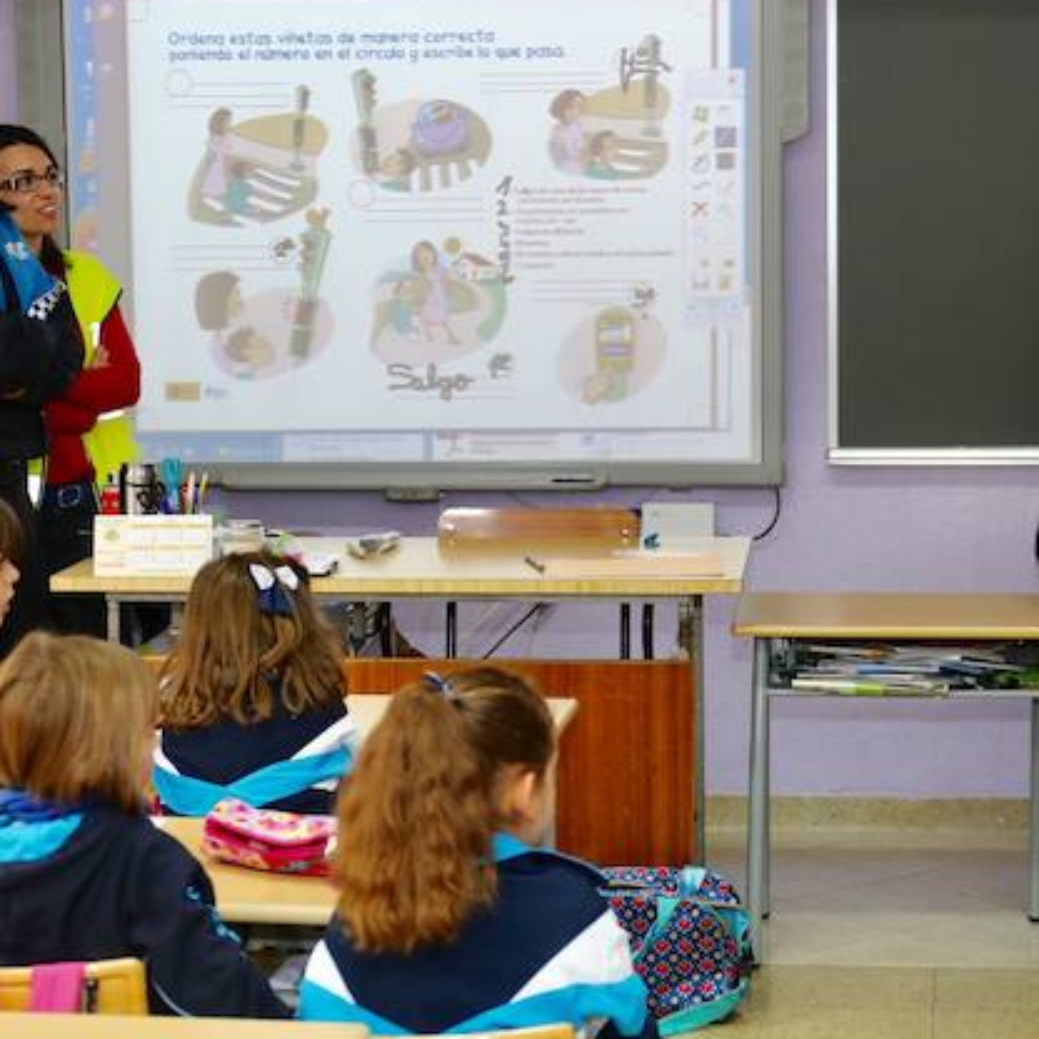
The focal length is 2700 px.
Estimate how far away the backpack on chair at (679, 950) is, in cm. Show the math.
Opposite edges: (658, 866), (721, 1023)
True size: about 30.9 cm
Size in pixels = sqrt((721 - 658)^2 + (1023 - 866)^2) = 169 px
Distance = focal length * true size / size in pixels = 2700 * 30.9 / 169 = 493.7 cm
